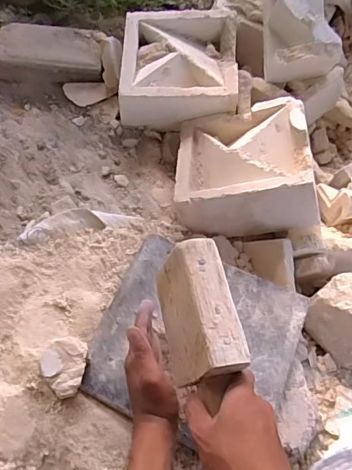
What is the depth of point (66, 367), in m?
0.55
